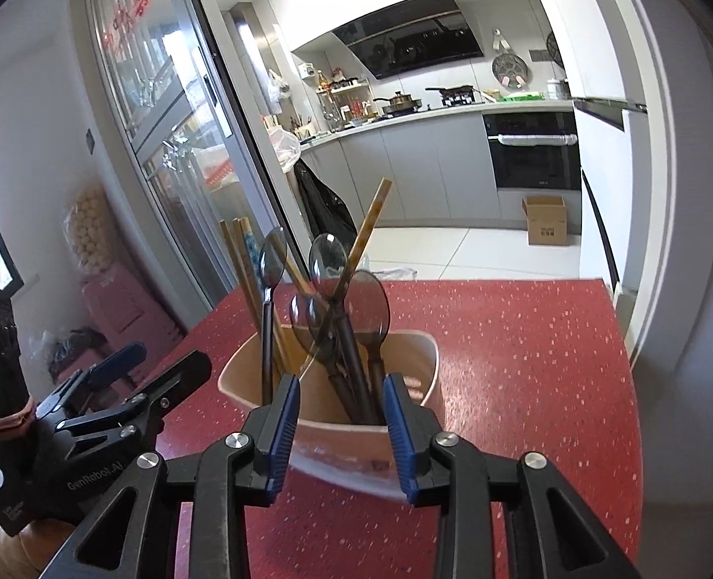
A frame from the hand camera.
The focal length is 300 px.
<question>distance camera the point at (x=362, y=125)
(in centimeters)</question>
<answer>185.4 centimeters</answer>
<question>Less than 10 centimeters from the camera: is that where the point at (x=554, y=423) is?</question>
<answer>no</answer>
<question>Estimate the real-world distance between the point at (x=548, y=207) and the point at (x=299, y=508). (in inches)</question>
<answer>65.2 inches</answer>
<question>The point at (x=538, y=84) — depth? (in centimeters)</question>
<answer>138.9 centimeters</answer>
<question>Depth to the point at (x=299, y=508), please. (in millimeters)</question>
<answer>223 millimeters</answer>
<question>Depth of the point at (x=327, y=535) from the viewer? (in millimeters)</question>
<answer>195 millimeters</answer>
